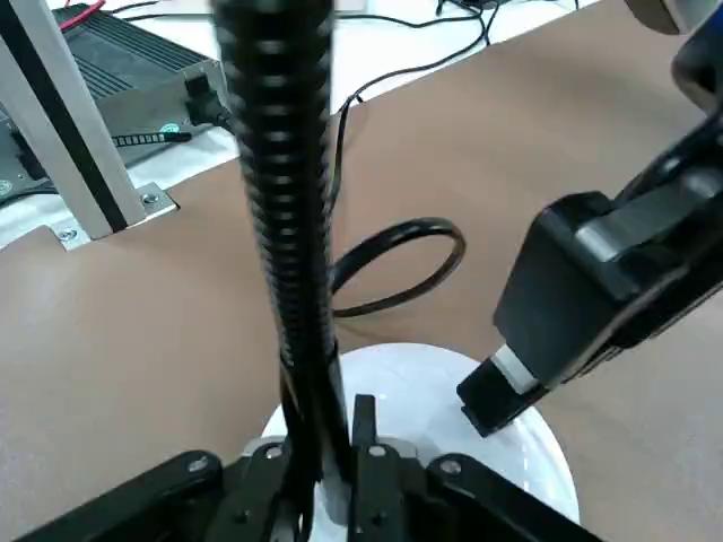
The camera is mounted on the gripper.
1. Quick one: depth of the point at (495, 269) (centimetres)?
About 29.3 cm
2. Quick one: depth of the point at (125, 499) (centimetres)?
About 9.2 cm
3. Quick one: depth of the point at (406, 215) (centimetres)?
About 33.0 cm
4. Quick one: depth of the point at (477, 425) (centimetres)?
About 19.1 cm
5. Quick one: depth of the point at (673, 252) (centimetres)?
About 9.9 cm
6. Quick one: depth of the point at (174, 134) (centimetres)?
About 38.0 cm
